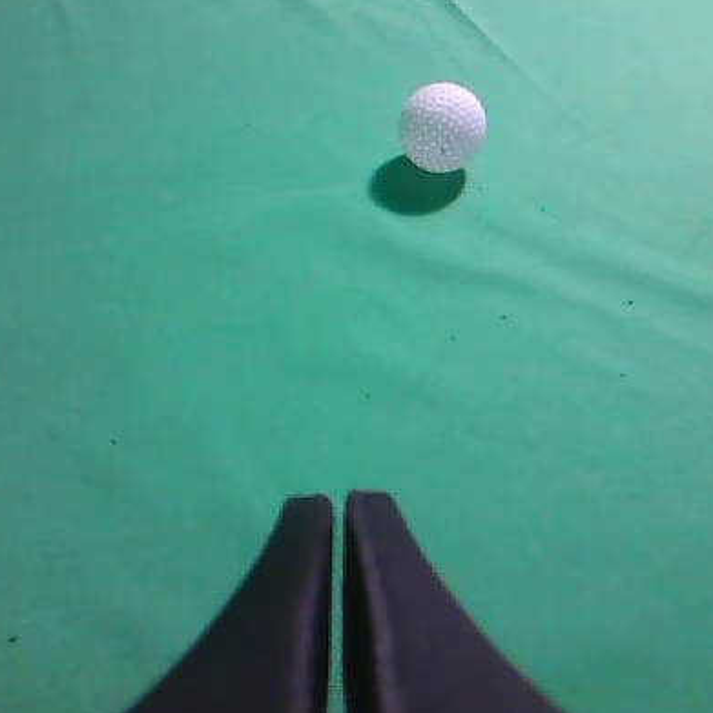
Operator: Any idea how wide the ball seen at (444, 119) is? A rough figure will do. Reply in plain English.
Robot: It's about 4 centimeters across.
Operator: The ball seen at (444, 119) — depth? A rough figure will do. Reply in plain English.
Robot: It's about 39 centimeters away.
